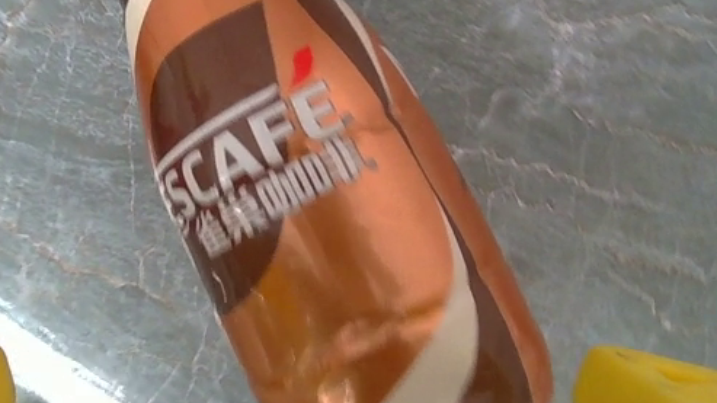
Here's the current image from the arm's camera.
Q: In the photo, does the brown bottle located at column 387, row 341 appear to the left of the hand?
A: nope
